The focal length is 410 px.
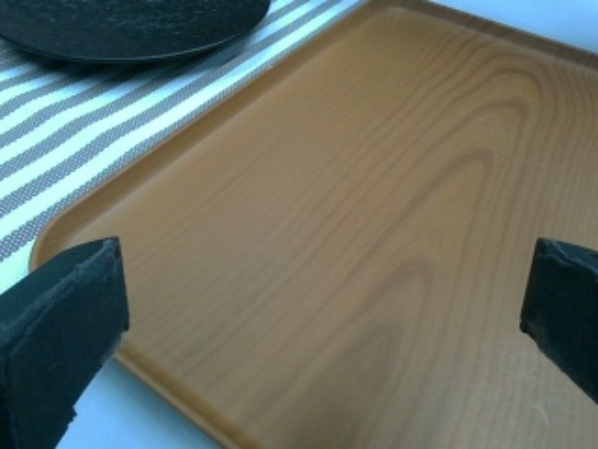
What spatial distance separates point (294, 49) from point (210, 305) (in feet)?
0.664

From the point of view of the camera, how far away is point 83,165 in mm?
214

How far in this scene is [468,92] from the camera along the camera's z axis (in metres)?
0.288

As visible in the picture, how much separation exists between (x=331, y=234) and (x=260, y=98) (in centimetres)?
11.5

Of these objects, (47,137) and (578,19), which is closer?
(47,137)

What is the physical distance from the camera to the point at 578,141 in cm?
26.4

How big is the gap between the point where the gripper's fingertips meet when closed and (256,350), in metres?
0.062

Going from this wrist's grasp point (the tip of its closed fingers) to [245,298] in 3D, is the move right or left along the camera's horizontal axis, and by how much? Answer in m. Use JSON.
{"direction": "left", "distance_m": 0.029}

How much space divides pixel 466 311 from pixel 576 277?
10.4 centimetres

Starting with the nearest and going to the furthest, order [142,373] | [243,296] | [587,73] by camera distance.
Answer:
1. [142,373]
2. [243,296]
3. [587,73]

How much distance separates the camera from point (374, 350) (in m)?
0.159

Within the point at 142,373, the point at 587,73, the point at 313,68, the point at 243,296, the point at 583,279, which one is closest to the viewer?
the point at 583,279

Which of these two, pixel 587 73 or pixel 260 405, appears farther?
pixel 587 73

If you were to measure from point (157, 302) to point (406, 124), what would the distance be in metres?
0.183

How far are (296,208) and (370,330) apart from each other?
71 mm

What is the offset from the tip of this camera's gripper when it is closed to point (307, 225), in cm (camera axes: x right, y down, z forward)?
(-0.2, -0.7, 8.3)

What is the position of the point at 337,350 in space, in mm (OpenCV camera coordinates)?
(15, 49, 158)

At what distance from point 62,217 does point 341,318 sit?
128 millimetres

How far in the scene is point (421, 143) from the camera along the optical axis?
24.7 cm

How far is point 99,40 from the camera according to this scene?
0.277m

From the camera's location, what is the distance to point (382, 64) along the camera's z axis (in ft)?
0.994

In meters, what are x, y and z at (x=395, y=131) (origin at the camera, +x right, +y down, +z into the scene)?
(0.059, -0.057, 0.251)

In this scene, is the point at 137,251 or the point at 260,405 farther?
the point at 137,251

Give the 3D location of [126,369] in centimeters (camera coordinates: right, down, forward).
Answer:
(-6.3, 5.3, 14.6)

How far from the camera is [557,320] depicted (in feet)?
0.267

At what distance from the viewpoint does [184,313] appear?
16.1 centimetres

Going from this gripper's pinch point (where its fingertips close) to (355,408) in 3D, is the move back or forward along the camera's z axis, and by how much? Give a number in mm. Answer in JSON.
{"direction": "forward", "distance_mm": 31}
